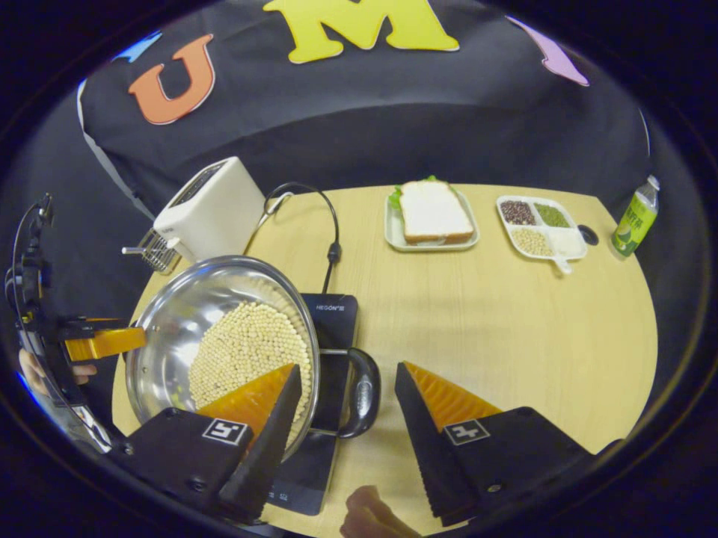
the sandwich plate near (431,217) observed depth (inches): 14.1
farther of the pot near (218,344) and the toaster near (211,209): toaster
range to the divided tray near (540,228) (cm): 33.0
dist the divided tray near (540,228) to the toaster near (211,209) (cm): 56.6
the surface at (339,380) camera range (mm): 210
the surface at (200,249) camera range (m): 0.344
